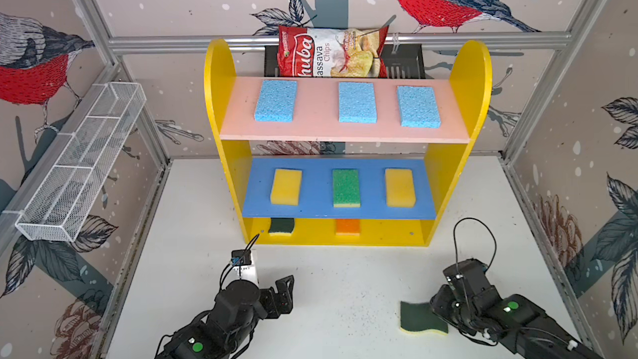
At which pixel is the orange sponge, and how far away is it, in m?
(344, 227), 1.025 m
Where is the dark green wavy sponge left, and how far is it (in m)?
(277, 224), 1.027 m
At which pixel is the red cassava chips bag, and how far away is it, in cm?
(302, 52), 88.1 cm
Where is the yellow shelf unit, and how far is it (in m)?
(318, 161), 1.271 m
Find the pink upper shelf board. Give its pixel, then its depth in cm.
(316, 118), 74.0 cm
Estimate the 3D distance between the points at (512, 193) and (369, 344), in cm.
67.1
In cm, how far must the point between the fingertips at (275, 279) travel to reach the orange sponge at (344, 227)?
29.3
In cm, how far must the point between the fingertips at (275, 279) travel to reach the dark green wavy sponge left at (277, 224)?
24.2
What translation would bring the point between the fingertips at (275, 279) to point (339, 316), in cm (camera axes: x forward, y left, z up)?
7.6, -14.7, -10.9
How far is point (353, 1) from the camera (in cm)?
90.9
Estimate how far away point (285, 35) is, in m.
0.882
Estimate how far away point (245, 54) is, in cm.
101.0
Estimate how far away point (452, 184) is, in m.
0.812
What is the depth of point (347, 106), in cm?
74.2
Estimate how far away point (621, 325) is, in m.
0.810
